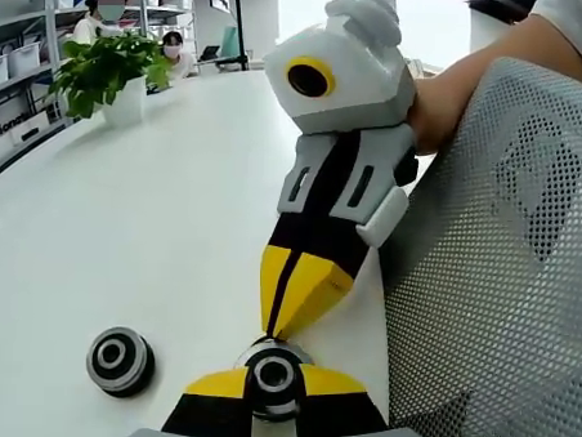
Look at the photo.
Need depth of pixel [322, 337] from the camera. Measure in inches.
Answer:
That's 6.1 in.
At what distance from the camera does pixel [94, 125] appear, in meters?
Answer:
Maybe 0.757 m.
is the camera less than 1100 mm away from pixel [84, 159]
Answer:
Yes.
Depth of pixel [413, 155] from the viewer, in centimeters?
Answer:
About 13.8 cm.
